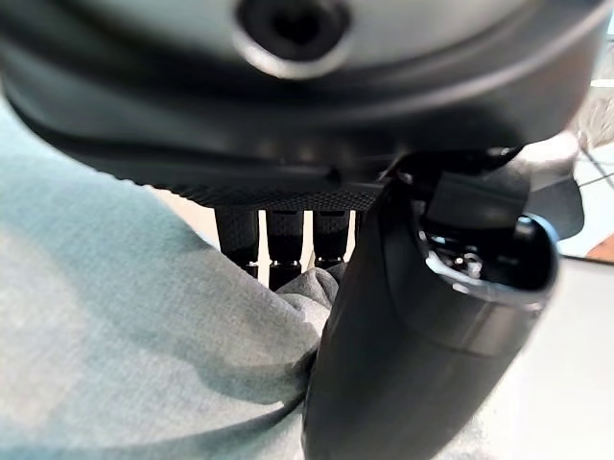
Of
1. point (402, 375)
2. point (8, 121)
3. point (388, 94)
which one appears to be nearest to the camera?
point (388, 94)

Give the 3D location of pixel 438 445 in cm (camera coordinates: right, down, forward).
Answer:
(3.3, 5.7, 8.2)

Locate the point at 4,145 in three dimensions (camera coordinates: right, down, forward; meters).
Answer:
(-0.106, -0.032, 0.096)

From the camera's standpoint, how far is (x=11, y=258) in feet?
0.27

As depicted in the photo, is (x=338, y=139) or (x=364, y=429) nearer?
(x=338, y=139)

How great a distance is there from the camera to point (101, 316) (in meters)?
0.09

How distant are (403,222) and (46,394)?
10.1 centimetres

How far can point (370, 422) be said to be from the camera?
7.9 cm

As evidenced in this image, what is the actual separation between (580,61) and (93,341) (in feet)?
0.41

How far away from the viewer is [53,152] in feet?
0.34

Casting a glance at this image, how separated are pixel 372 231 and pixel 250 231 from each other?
72 mm

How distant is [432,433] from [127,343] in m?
0.09

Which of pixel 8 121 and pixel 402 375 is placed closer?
pixel 402 375

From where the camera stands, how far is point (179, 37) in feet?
0.14

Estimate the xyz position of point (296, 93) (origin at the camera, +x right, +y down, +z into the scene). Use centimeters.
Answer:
(-0.4, -2.5, 4.9)

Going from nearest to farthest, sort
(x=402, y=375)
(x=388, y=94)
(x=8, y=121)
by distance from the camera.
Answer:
(x=388, y=94), (x=402, y=375), (x=8, y=121)

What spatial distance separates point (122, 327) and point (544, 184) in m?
0.12

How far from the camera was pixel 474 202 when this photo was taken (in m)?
0.06

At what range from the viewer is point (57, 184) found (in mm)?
98

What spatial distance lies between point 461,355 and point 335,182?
0.05m

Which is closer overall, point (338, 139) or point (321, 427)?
point (338, 139)

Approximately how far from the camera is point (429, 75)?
0.151 ft

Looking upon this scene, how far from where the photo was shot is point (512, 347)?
0.06m
